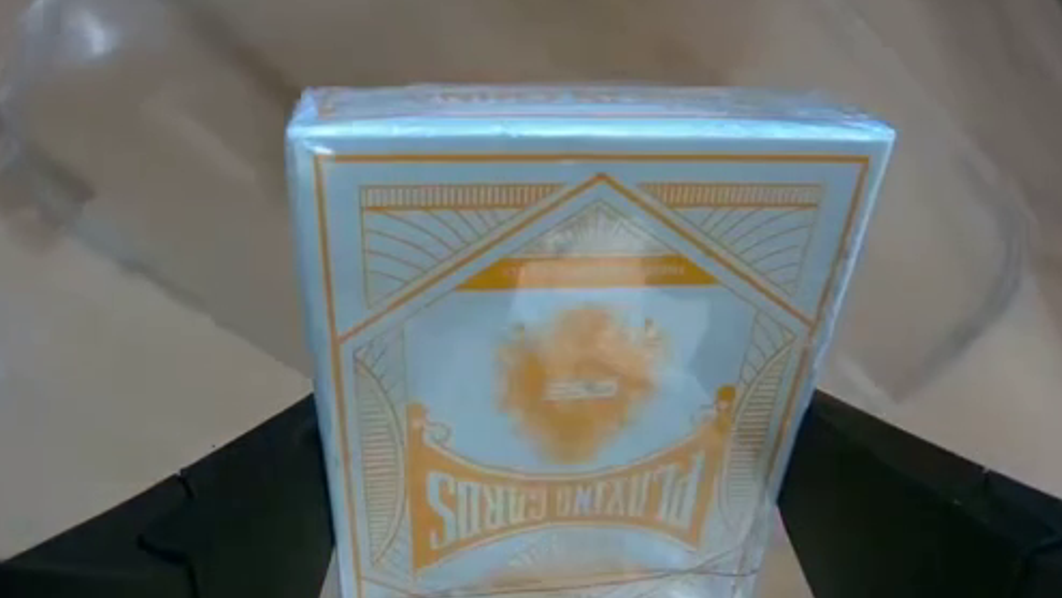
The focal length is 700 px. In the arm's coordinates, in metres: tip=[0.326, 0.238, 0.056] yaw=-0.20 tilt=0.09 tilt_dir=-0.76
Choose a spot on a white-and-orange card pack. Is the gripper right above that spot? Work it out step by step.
White-and-orange card pack: pixel (579, 244)
Spot straight below the gripper: (560, 412)
Offset right in the image ≈ -0.002 m
Offset up in the image ≈ 0.034 m
Image right, in the arm's axes = (cos(yaw), sin(yaw)) = (cos(-0.20), sin(-0.20)) = (0.980, -0.199)
Image up, in the arm's axes = (-sin(yaw), cos(yaw)) = (0.199, 0.980)
Move = offset right × image right + offset up × image up = -0.002 × (0.980, -0.199) + 0.034 × (0.199, 0.980) = (0.005, 0.034) m
Goal = tip + move = (0.326, 0.238) + (0.005, 0.034) = (0.331, 0.272) m
Length of the move = √(0.005² + 0.034²) = 0.034 m
Lined up (within 0.02 m)? 0.034 ≥ 0.02, so no
